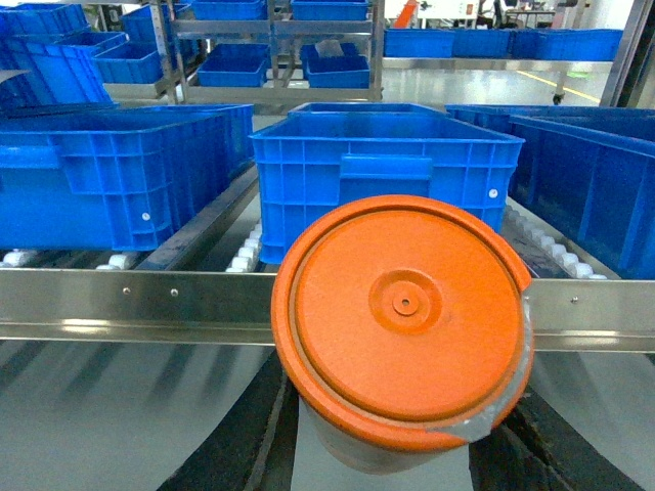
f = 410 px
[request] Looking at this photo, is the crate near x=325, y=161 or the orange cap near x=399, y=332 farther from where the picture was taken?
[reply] crate
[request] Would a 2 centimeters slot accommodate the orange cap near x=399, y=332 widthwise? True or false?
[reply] false
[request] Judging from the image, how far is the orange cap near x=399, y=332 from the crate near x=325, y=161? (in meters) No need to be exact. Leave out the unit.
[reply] 0.43
